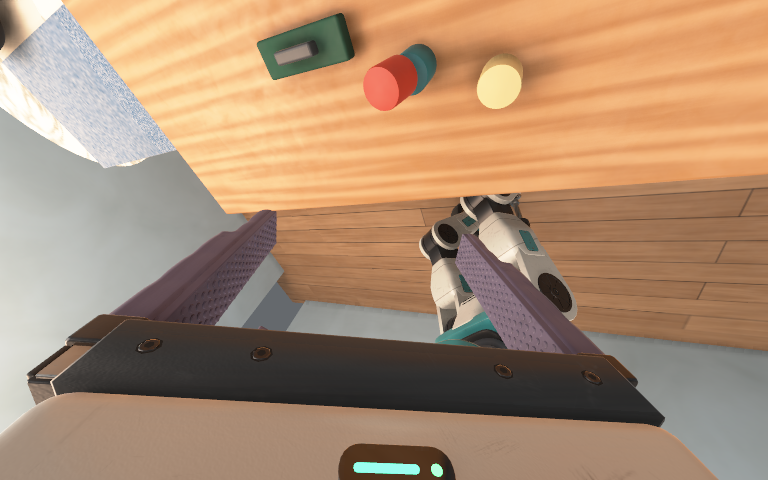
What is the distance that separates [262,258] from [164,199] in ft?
6.35

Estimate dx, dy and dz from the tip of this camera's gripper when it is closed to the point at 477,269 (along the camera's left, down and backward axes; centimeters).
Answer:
(-6.6, 1.9, 3.0)

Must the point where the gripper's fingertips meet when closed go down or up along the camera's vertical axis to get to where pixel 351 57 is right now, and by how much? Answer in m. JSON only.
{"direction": "up", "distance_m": 0.263}

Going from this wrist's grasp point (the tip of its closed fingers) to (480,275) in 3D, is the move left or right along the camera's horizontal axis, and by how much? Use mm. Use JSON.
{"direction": "right", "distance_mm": 66}

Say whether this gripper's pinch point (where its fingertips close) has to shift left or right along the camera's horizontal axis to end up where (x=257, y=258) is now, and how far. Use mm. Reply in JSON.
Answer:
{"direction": "left", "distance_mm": 63}

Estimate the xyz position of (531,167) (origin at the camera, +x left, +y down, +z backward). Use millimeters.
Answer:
(-231, -113, -460)

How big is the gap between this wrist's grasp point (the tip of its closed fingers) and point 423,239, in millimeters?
907

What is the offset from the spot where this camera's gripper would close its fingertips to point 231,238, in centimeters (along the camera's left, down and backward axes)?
(6.6, 0.1, 6.3)

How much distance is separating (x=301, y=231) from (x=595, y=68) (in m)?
1.88

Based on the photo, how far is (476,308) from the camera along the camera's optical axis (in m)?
0.75

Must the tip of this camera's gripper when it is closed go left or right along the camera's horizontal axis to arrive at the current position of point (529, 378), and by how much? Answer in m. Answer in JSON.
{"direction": "right", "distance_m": 0.045}

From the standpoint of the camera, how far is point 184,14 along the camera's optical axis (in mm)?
485

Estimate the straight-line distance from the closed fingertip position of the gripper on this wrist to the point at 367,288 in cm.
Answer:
206.6

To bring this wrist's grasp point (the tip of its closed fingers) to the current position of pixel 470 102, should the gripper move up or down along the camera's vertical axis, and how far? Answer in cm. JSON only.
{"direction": "up", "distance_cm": 19.9}

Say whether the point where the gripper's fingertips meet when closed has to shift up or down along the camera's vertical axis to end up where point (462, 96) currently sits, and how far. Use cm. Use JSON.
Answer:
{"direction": "up", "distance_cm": 20.6}

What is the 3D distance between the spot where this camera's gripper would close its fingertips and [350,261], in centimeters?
189.0

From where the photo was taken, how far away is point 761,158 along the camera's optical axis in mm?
359

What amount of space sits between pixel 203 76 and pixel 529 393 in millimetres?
702

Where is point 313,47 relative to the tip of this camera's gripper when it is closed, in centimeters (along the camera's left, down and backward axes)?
(8.9, -26.9, -20.4)

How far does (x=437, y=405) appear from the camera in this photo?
2.43 inches
